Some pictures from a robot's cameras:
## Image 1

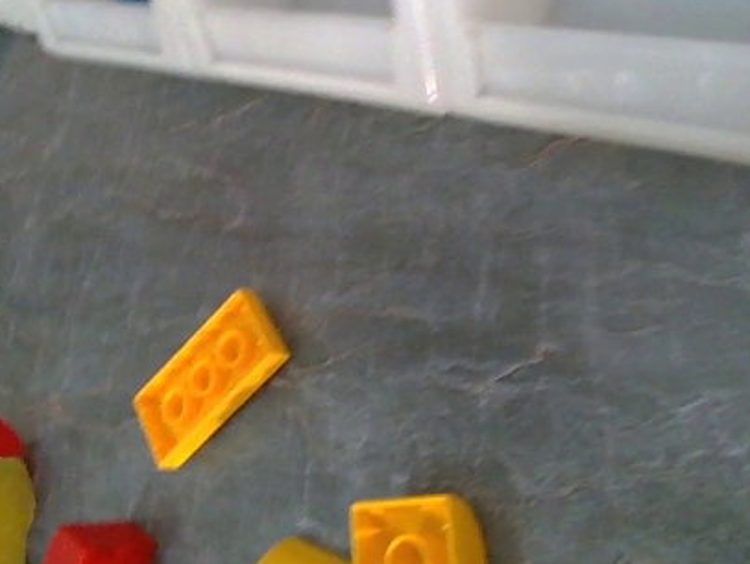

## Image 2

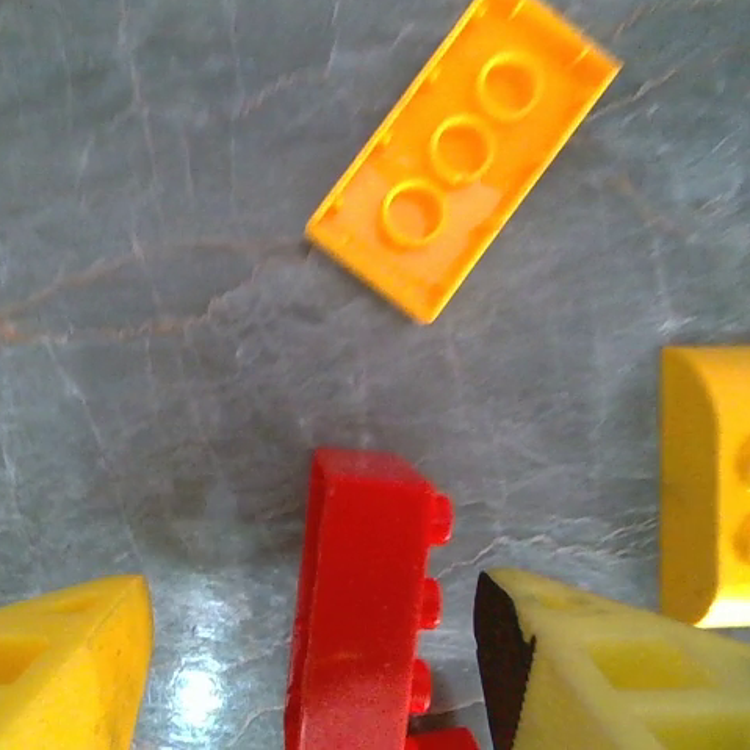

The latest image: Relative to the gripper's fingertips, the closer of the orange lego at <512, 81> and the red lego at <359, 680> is the red lego.
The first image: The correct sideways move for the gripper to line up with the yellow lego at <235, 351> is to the left.
